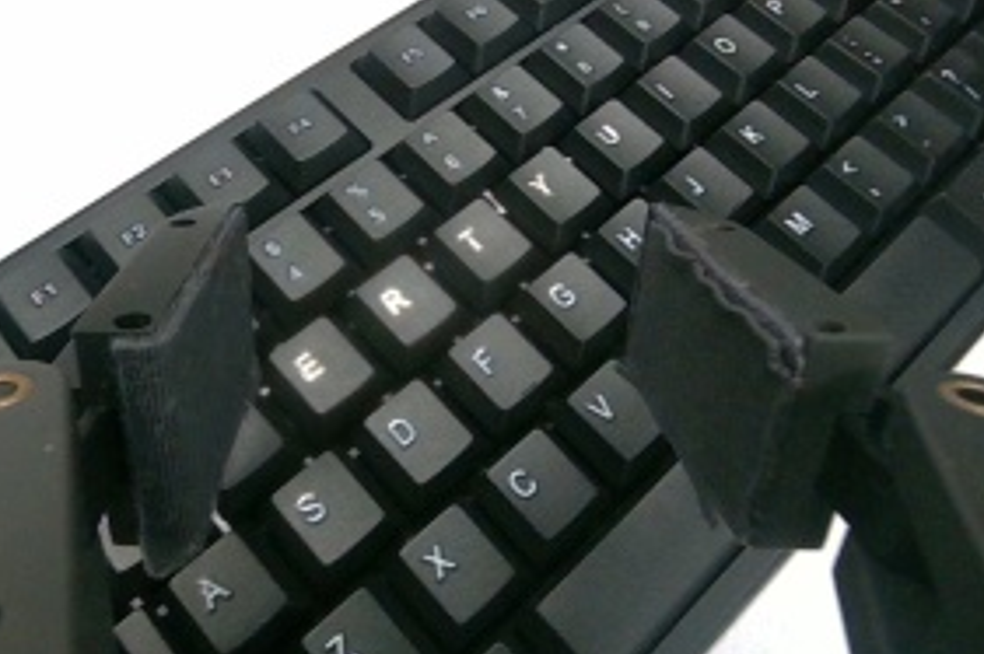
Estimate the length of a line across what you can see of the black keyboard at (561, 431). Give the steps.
True size ≈ 13.0 cm
Opposite edges: (326, 56), (700, 652)
Apparent size = sqrt((700 - 326)^2 + (652 - 56)^2) = 704 px
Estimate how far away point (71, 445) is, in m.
0.067
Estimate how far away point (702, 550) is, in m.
0.119
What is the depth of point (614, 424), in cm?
12.5
